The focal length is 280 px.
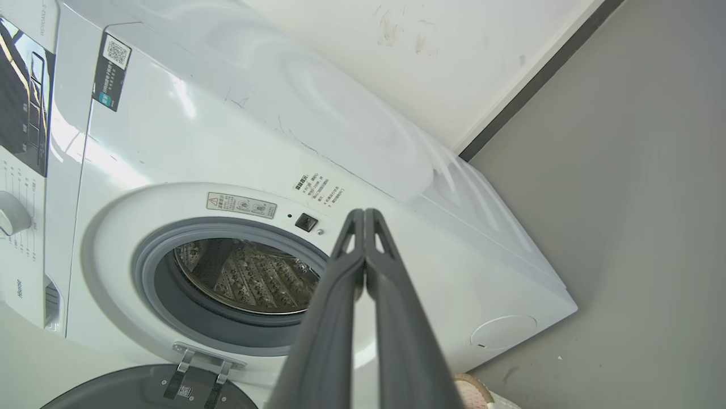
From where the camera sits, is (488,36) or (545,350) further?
(488,36)

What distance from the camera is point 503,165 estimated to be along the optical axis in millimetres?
821

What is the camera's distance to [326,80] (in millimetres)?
548

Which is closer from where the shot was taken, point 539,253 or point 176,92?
point 176,92

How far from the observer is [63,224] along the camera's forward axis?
34.3cm

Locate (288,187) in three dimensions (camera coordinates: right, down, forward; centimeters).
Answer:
(-8.1, -1.6, 30.9)

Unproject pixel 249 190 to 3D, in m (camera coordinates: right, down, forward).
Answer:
(-0.135, -0.013, 0.333)

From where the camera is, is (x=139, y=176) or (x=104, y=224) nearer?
(x=139, y=176)

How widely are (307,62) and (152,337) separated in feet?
2.02

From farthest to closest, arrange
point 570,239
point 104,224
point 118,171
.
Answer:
point 570,239, point 104,224, point 118,171

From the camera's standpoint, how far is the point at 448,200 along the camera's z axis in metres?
0.46

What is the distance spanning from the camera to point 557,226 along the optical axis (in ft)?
1.94

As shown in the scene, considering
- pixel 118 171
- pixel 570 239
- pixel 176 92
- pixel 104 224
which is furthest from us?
pixel 570 239

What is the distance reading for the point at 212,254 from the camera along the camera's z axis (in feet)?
2.47

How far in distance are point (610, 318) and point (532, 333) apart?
0.12 meters

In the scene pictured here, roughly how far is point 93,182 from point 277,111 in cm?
22.7

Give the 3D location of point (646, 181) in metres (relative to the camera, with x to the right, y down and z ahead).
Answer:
(0.513, -0.036, 0.479)

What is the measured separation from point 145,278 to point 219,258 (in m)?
0.35

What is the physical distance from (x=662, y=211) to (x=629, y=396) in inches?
11.64

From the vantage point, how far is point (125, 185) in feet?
1.01

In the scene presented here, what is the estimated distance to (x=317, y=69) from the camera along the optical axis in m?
0.56

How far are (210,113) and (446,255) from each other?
1.056ft

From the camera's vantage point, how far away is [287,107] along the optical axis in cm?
32.7
